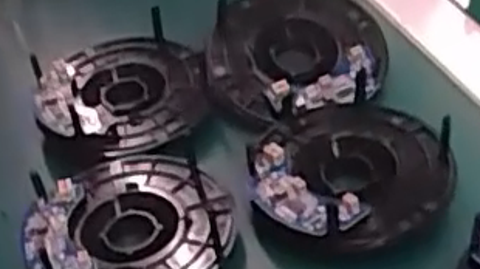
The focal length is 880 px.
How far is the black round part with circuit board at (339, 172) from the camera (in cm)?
44.0
